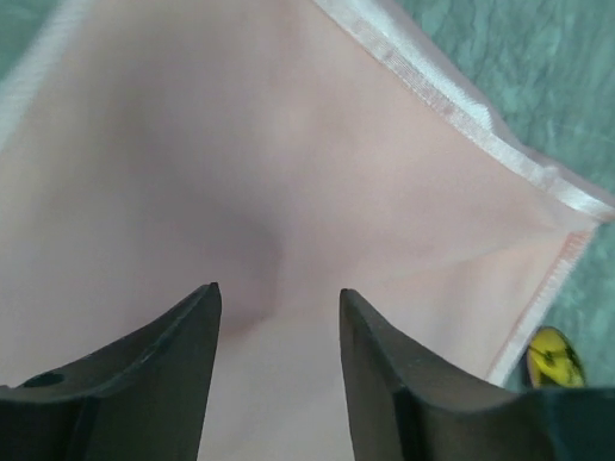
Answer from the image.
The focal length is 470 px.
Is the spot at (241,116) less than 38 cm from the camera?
Yes

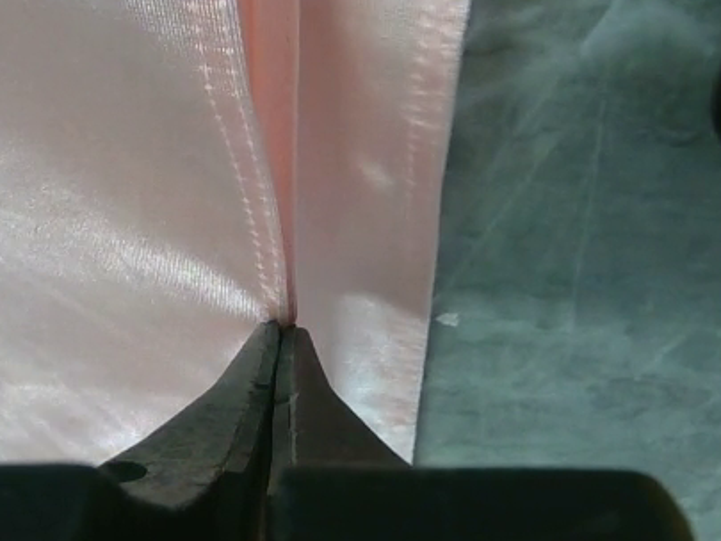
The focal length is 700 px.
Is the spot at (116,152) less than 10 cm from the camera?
No

